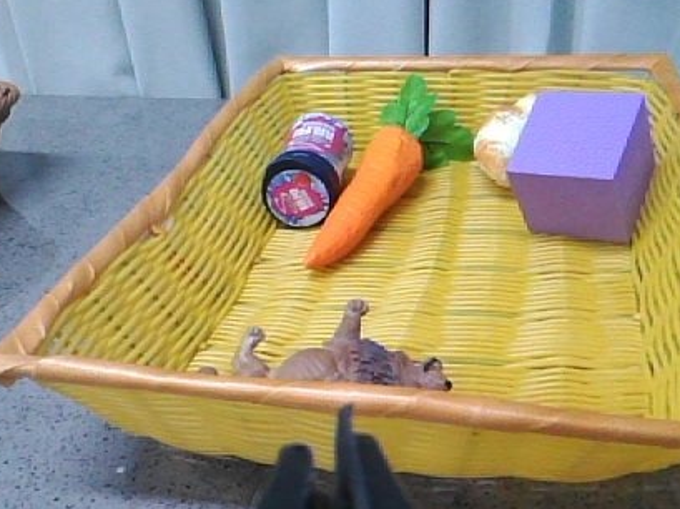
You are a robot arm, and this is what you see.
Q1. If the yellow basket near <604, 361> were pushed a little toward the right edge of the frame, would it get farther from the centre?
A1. Yes.

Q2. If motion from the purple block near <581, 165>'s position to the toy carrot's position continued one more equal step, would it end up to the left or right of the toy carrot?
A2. Left.

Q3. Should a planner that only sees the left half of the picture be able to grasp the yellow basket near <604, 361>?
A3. No.

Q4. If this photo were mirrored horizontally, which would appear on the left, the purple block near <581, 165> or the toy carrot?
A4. The purple block.

